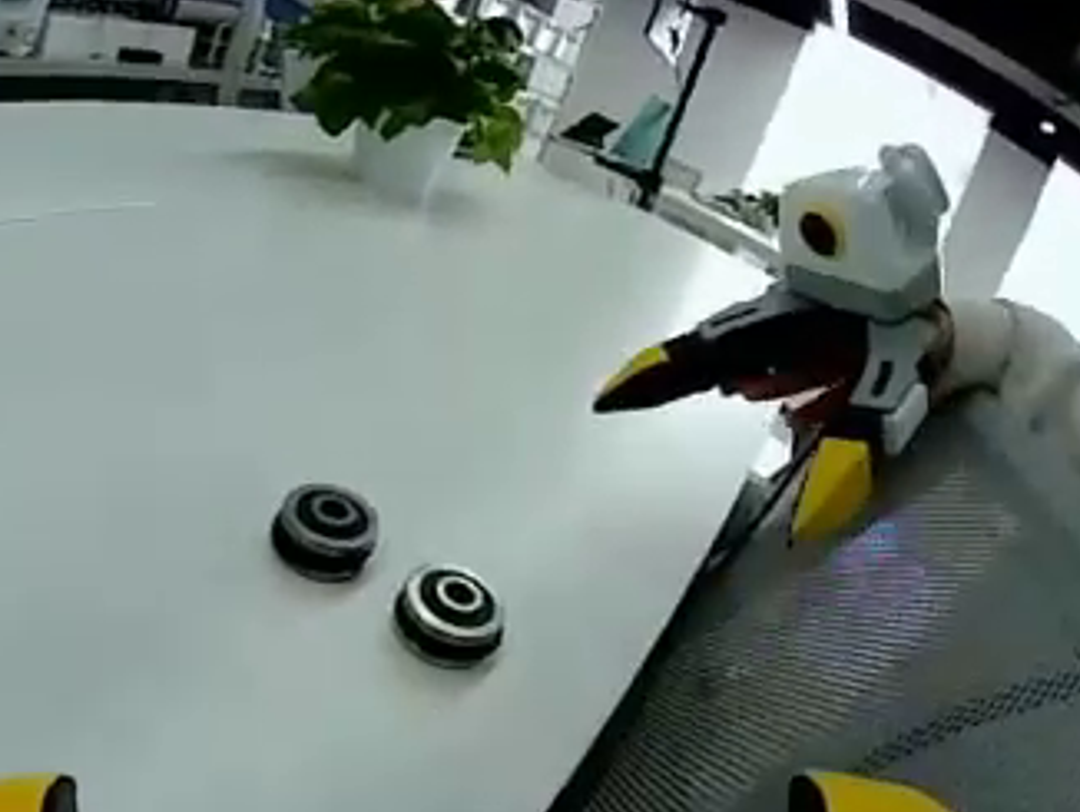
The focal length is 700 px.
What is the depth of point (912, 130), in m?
4.146
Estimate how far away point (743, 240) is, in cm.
340.7
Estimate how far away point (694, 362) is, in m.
0.355
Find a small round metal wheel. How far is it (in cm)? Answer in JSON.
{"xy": [448, 618], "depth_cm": 26.6}
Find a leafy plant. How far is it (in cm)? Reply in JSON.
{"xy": [402, 64], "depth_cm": 81.2}
